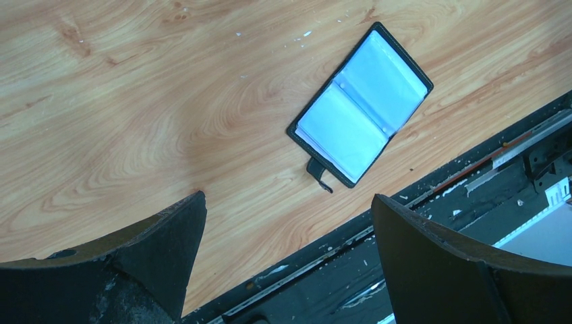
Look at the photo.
Taking its longest dimension, the card holder at pixel (362, 106) measures about 6.7 inches.
The picture puts the card holder at pixel (362, 106) at a depth of 12.6 inches.
